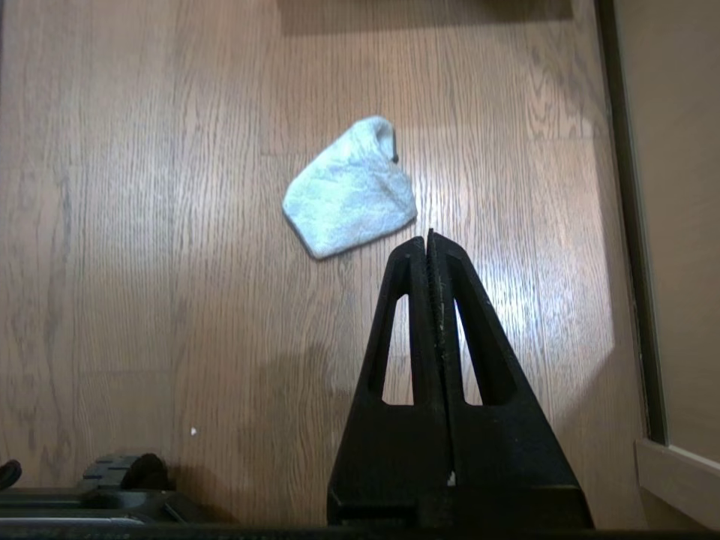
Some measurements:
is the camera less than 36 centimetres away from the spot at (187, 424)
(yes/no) No
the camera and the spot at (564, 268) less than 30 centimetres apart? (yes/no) No
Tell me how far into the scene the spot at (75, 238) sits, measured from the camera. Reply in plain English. Estimated at 69.4 centimetres.
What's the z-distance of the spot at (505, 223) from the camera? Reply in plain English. Approximately 65.6 centimetres.
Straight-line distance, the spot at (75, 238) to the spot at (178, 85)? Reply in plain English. Around 26.2 centimetres.
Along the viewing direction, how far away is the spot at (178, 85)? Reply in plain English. The spot at (178, 85) sits about 71.6 centimetres away.
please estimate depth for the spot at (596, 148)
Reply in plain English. 66.5 centimetres.
